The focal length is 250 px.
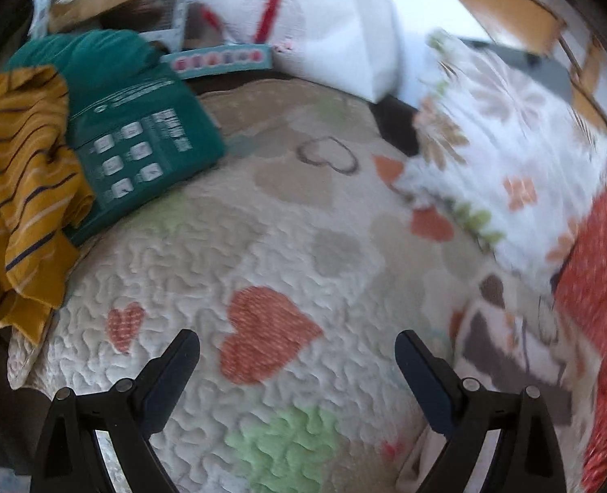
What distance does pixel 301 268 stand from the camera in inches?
10.05

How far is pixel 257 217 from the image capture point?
0.909ft

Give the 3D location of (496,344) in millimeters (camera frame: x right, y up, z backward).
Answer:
(270, -130, -250)

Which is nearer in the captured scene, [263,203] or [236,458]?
[236,458]

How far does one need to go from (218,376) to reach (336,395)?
9.9cm

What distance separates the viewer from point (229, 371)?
174mm

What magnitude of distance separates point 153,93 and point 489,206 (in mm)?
548

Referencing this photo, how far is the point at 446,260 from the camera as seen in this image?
0.324 metres

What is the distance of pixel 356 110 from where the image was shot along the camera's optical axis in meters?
0.525

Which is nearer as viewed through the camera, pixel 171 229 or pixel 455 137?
pixel 171 229

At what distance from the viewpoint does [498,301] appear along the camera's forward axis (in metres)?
0.302

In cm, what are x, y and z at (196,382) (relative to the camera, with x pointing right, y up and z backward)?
(-8.4, -10.5, -16.2)

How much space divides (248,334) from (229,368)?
3.5 centimetres

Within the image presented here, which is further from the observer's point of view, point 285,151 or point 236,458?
point 285,151

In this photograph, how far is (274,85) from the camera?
414 mm

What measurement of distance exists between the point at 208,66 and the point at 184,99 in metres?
0.134

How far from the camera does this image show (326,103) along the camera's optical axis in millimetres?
486
